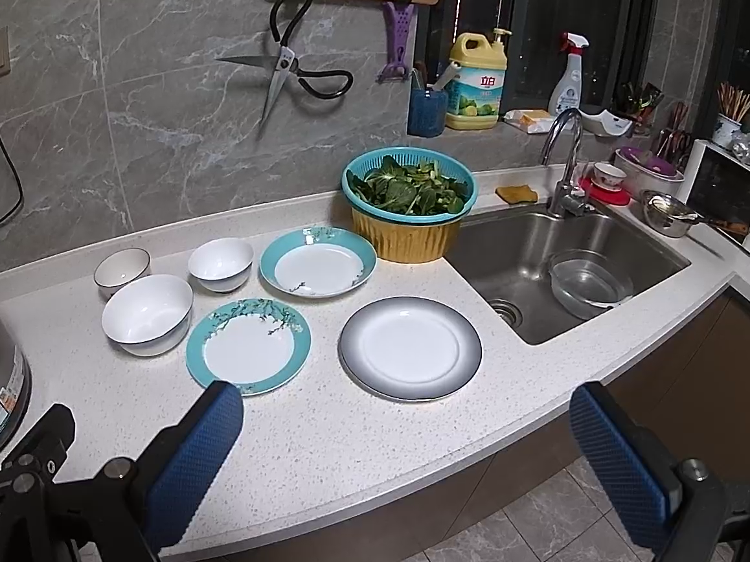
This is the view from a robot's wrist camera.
Q: Which side edge, right or left, would the bowl at (146,317) leave the frame through if it took the shortest horizontal path out?
A: left
Q: Which half of the photo would a careless crop have to discard to lose the teal plate at (254,343), left or right?
A: left
